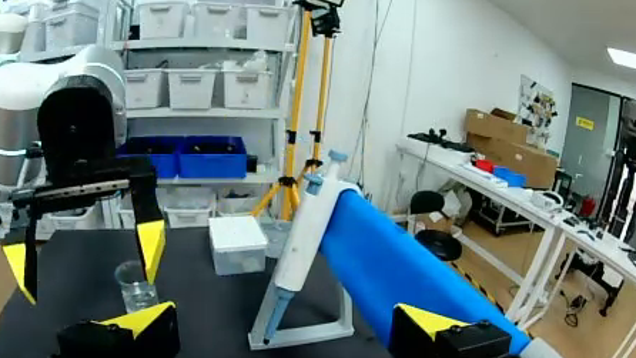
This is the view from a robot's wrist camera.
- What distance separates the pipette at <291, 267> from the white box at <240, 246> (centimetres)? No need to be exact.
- In the real scene, the pipette at <291, 267> and the white box at <240, 246> are separated by 29 cm, point to point.
